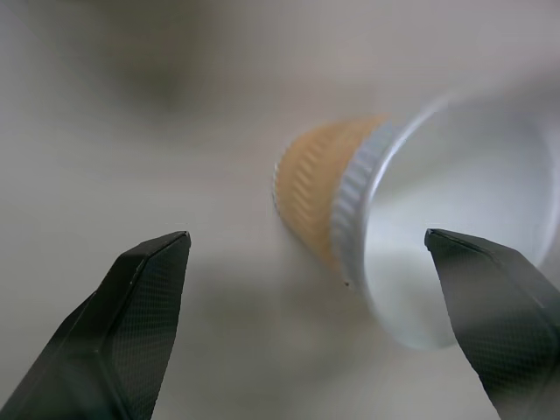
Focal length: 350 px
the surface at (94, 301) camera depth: 64 mm
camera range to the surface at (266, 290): 177 mm
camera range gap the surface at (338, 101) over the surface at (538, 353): 113 mm
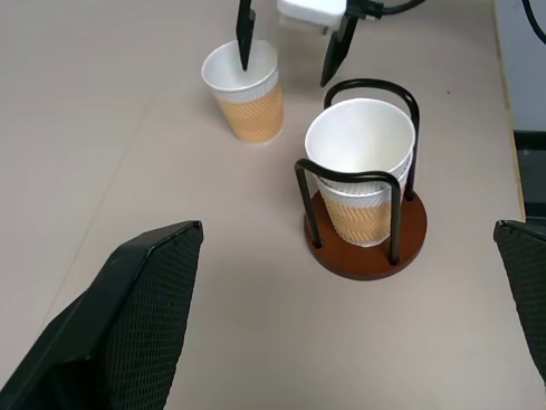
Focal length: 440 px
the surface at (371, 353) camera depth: 320 mm
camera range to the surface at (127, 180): 465 mm
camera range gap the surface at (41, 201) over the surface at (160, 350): 396 mm
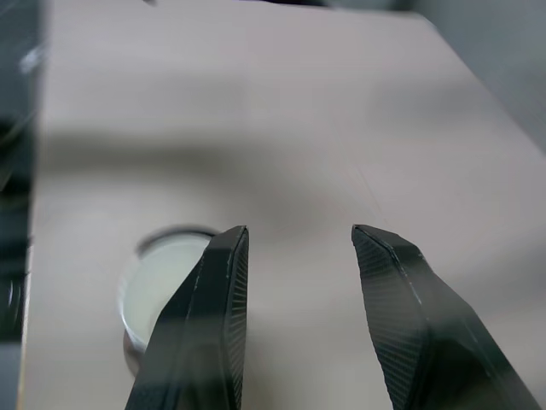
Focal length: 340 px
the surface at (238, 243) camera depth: 80 mm
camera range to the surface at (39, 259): 316 mm
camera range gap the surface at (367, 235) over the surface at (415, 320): 23 mm
